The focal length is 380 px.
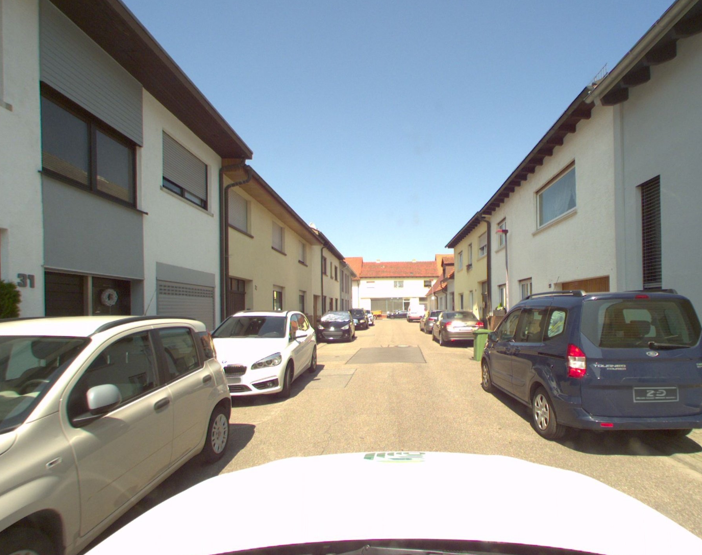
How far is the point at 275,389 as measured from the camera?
6358 mm

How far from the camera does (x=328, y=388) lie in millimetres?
7268

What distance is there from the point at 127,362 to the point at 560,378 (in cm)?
456

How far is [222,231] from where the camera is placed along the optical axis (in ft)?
37.4

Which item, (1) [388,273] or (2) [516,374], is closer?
(2) [516,374]

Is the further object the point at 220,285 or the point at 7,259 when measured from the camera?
the point at 220,285

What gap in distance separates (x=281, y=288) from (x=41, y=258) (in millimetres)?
12298

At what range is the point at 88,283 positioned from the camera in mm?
6743

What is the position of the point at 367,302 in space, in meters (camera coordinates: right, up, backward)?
(2.97, -3.95, -59.53)

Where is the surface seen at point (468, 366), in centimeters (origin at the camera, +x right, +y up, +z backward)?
(310, -230, -945)

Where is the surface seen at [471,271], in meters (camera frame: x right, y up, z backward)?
(7.41, 0.38, -22.43)

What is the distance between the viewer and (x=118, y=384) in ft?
8.49

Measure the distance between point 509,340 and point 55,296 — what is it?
6.78 meters

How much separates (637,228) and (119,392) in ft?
28.1

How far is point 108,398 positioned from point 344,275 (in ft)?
124

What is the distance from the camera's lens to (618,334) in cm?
374

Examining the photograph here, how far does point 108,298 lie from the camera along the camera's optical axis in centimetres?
726

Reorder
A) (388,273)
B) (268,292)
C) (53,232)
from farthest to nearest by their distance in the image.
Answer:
(388,273) > (268,292) > (53,232)

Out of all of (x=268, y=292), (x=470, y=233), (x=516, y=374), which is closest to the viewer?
(x=516, y=374)

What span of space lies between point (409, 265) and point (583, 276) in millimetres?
53619

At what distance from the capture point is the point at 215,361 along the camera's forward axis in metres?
4.21

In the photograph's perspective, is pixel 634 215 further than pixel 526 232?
No

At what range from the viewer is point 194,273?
9855 mm
